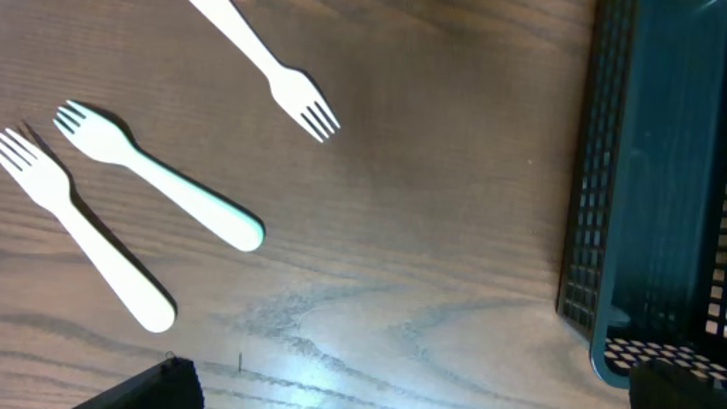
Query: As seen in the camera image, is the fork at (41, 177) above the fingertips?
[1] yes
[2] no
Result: 1
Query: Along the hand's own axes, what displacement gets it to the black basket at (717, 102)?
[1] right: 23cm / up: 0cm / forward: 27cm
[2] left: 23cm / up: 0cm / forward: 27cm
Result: 1
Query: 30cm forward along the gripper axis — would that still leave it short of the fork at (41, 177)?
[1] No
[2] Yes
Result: 1
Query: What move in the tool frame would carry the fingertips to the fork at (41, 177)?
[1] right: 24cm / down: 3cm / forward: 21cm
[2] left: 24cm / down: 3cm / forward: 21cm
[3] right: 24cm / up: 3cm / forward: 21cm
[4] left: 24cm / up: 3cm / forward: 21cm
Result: 2
